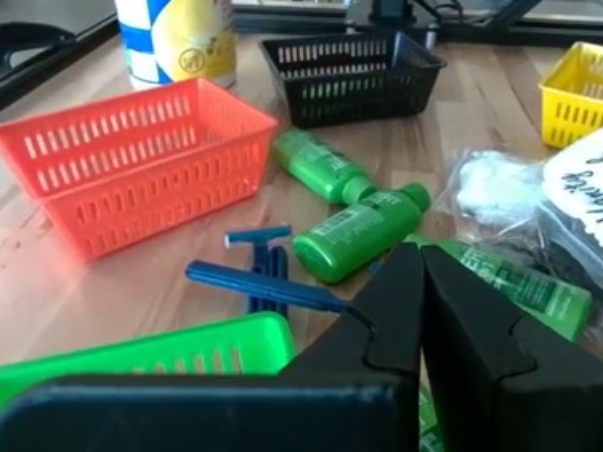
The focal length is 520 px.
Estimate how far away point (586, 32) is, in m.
0.72
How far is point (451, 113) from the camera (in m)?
0.52
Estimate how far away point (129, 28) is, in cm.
49.1
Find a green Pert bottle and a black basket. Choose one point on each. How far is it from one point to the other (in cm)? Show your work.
Green Pert bottle: pixel (557, 302), depth: about 26.1 cm
Black basket: pixel (352, 77), depth: about 45.6 cm
Gap across the image: about 19.0 cm
Depth gap = 45.6 - 26.1 = 19.5 cm
Straight-line distance = sqrt(gap across the image^2 + depth gap^2) = sqrt(19.0^2 + 19.5^2) = 27.2 cm
